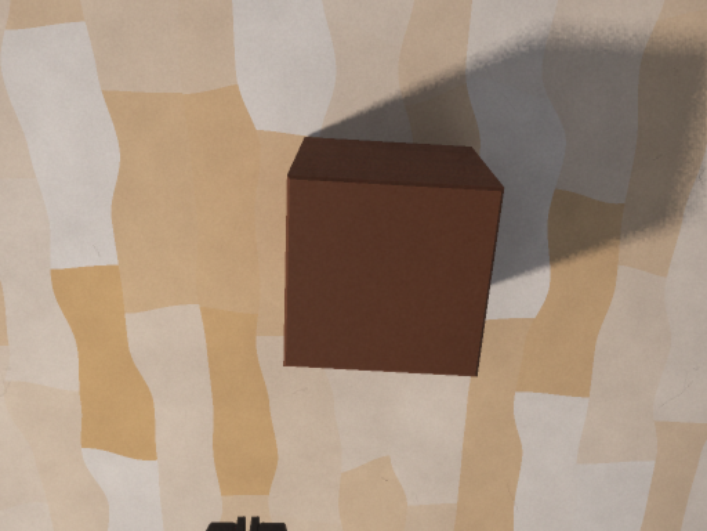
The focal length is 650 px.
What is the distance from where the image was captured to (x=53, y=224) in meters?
0.259

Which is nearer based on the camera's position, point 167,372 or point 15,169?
point 15,169

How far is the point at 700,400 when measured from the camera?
285 millimetres

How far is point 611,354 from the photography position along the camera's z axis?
10.92 inches

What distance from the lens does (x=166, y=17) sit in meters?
0.231

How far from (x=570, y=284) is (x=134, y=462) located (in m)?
0.210

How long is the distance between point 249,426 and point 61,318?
93 mm

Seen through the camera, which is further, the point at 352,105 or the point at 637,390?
the point at 637,390

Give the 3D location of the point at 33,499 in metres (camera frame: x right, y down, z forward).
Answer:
(-0.152, 0.111, 0.309)

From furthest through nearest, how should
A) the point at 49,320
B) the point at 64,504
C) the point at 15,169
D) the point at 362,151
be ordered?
the point at 64,504
the point at 49,320
the point at 15,169
the point at 362,151

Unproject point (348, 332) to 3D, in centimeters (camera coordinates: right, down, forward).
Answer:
(-0.2, 2.1, 20.5)

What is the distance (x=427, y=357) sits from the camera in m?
0.208

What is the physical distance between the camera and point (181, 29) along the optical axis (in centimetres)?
23.2

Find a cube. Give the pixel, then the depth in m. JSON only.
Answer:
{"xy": [388, 256], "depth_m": 0.195}

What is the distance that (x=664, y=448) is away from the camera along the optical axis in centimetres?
29.4

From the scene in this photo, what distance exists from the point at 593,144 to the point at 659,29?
0.044 m

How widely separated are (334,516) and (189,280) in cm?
13.5

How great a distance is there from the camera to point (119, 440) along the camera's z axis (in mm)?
297
